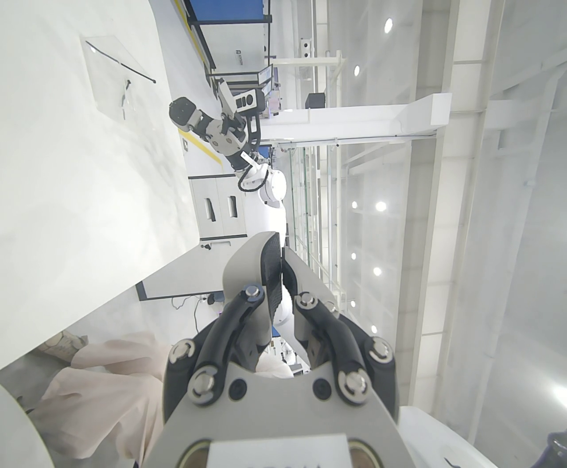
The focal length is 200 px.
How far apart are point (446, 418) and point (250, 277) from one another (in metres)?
4.321

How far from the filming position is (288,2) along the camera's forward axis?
3208 mm

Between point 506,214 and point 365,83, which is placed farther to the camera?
point 365,83

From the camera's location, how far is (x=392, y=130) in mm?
2635

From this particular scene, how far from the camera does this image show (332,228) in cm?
427.9

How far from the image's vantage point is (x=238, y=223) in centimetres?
103.7

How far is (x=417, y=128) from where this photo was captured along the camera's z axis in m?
2.321

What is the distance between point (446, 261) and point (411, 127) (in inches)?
68.33

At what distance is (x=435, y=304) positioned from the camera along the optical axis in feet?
8.675

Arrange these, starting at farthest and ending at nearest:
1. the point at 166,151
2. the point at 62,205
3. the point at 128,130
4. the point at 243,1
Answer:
1. the point at 243,1
2. the point at 166,151
3. the point at 128,130
4. the point at 62,205

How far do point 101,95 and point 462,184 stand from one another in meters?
3.227

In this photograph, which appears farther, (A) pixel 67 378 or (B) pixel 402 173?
(B) pixel 402 173

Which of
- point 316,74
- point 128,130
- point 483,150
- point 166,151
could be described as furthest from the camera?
point 316,74

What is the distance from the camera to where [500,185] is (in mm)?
2065

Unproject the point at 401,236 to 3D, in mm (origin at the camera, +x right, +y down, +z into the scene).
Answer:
(1838, 15, 2876)

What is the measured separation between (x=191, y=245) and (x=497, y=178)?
3084 mm

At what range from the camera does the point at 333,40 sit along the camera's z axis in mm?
3378

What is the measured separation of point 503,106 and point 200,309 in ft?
12.079

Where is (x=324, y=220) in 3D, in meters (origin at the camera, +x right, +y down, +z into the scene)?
(1.077, -0.321, 4.356)

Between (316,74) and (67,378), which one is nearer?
(67,378)

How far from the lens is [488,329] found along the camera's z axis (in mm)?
2217

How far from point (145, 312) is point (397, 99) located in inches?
142.37

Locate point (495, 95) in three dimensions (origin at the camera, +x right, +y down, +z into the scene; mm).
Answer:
(2339, -1494, 2081)
